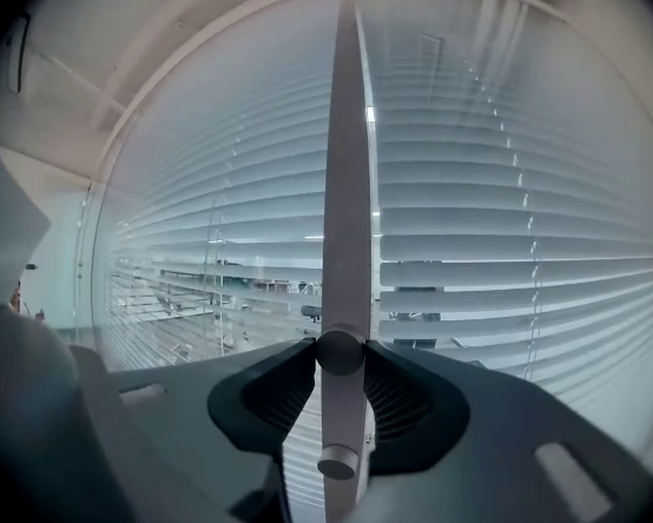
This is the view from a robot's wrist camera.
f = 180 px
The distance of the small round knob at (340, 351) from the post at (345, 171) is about 12 cm.
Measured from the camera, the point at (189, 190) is 24 cm away.
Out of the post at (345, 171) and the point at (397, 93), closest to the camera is the post at (345, 171).
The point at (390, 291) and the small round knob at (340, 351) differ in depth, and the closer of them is the small round knob at (340, 351).
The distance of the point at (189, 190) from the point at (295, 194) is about 21 cm.
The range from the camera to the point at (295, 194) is 17 cm.
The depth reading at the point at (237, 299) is 20 cm.
